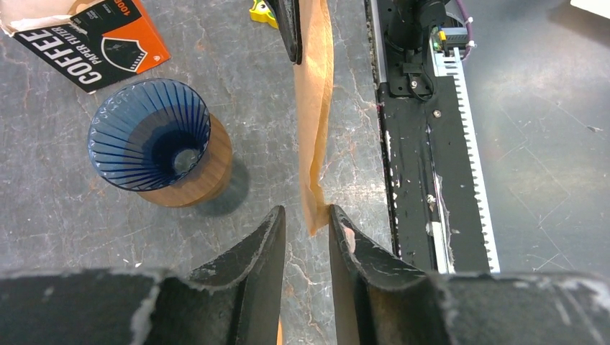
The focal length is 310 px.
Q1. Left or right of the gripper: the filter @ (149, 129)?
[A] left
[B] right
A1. A

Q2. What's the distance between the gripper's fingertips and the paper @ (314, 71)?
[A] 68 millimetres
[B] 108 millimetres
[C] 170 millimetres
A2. A

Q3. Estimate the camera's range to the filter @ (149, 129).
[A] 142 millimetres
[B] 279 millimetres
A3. B

